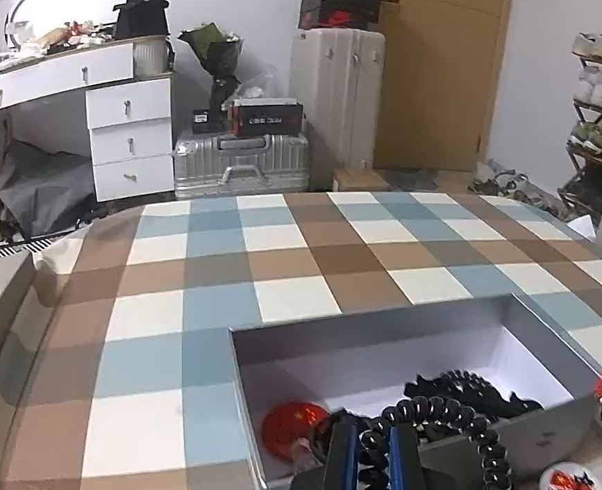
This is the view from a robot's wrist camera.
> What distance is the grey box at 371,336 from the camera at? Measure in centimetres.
23.8 cm
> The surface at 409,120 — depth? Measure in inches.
88.9 in
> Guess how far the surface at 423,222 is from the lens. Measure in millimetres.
532 mm
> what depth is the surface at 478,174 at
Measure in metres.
2.246 m
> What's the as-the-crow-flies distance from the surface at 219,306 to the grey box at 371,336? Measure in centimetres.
15.4 cm
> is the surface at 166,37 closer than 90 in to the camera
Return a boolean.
True
